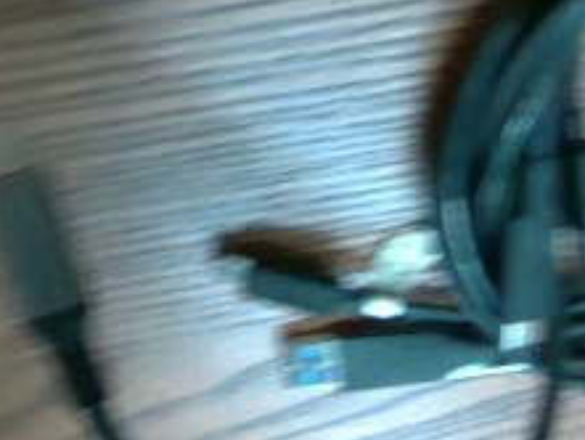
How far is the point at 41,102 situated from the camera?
0.162 metres

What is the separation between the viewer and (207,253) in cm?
18.6

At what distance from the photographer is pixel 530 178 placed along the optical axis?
6.61 inches

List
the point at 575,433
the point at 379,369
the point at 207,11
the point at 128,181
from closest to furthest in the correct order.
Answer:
1. the point at 207,11
2. the point at 128,181
3. the point at 379,369
4. the point at 575,433

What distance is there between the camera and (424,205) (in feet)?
0.599

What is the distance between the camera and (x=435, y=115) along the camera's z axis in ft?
0.556

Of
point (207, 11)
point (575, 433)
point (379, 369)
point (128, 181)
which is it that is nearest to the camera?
point (207, 11)

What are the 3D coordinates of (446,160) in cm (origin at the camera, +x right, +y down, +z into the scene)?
(3.0, -1.2, 16.8)

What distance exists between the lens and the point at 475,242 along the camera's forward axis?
0.175 m

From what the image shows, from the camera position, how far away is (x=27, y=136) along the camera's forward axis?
16.6 cm

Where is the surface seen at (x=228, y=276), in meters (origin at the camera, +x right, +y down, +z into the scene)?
(-0.014, 0.012, 0.190)

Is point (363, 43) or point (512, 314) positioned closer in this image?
point (363, 43)

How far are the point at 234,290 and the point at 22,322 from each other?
0.047m

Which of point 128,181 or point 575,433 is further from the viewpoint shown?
point 575,433

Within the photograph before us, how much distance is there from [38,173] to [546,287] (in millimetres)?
105

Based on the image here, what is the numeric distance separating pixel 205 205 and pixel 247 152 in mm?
15

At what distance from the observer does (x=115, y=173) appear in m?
0.173

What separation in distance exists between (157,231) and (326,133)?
4.2 cm

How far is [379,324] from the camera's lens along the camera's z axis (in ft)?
0.648

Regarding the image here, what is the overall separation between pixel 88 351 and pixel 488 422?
104mm

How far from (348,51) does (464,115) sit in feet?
0.084

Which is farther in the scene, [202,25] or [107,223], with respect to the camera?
[107,223]

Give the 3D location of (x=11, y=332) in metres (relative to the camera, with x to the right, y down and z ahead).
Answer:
(-0.062, 0.025, 0.195)
